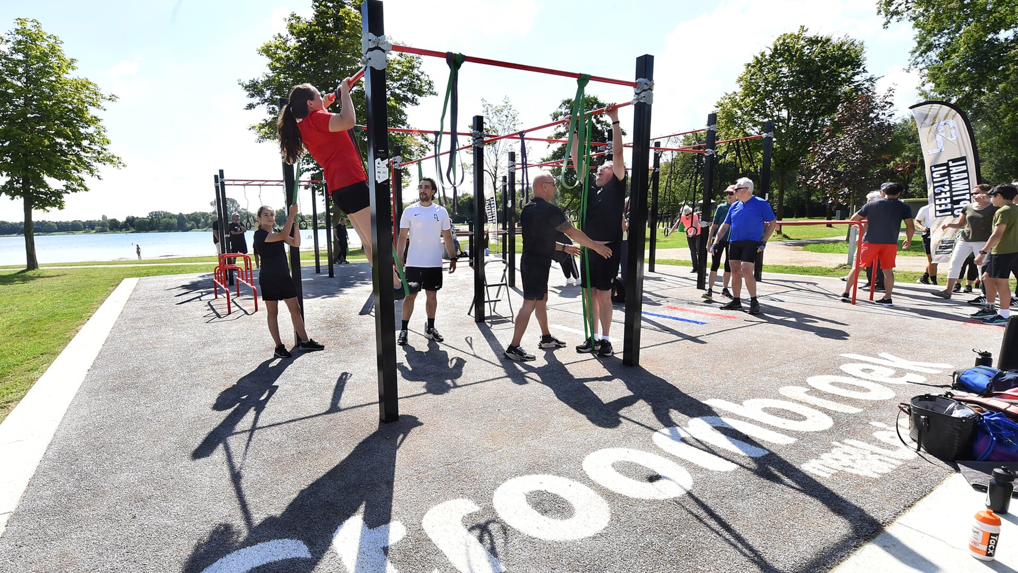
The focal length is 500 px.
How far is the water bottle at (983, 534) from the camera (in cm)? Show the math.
Endpoints: (990, 509), (978, 559)
True size ≈ 19.5 cm
Apparent size = sqrt((990 - 978)^2 + (559 - 509)^2) = 51 px
Distance = focal length * true size / apparent size = 500 * 19.5 / 51 = 191.2 cm
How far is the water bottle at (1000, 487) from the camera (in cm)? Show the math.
Endpoints: (1003, 466), (997, 513)
True size ≈ 20.2 cm
Apparent size = sqrt((1003 - 997)^2 + (513 - 466)^2) = 47 px
Distance = focal length * true size / apparent size = 500 * 20.2 / 47 = 214.9 cm
